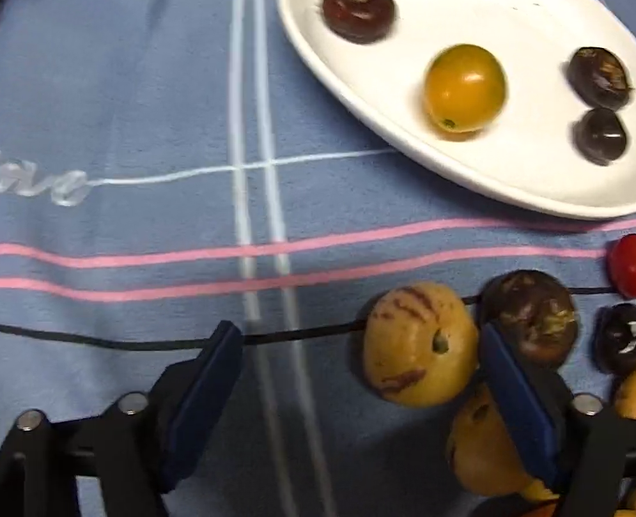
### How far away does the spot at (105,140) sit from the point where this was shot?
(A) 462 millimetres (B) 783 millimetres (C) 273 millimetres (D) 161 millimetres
D

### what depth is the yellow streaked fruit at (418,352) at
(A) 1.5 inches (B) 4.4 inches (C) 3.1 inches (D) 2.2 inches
B

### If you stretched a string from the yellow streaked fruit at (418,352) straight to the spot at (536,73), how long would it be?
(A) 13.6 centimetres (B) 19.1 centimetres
B

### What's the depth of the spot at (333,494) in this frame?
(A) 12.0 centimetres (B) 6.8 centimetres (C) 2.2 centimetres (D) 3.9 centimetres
A

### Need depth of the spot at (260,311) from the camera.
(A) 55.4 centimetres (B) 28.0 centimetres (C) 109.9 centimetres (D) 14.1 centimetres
D

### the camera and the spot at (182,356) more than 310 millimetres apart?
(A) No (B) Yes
A

